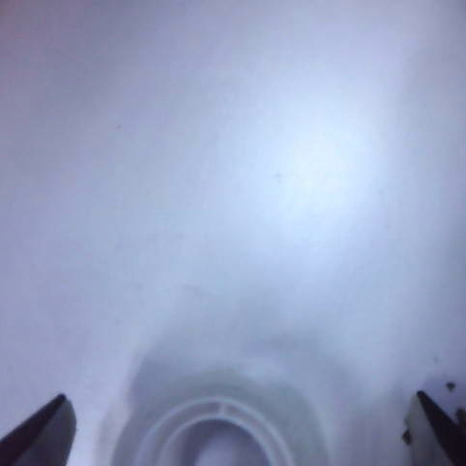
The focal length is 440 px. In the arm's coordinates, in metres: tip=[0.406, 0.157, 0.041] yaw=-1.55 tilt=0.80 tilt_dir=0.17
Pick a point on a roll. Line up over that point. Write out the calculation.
Roll: pixel (222, 427)
Where the gripper would land: (254, 397)
Error right in the picture ≈ -0.008 m
Error up in the picture ≈ -0.008 m
Picture right, in the arm's axes = (cos(yaw), sin(yaw)) = (cos(-1.55), sin(-1.55)) = (0.021, -1.000)
Picture up, in the arm's axes = (-sin(yaw), cos(yaw)) = (1.000, 0.021)
Move = error right × picture right + error up × picture up = -0.008 × (0.021, -1.000) + (-0.008) × (1.000, 0.021) = (-0.008, 0.008) m
Goal = tip + move = (0.406, 0.157) + (-0.008, 0.008) = (0.398, 0.165) m
Length of the move = √((-0.008)² + 0.008²) = 0.011 m
Already lined up (within 0.02 m)? 0.011 < 0.02, so yes
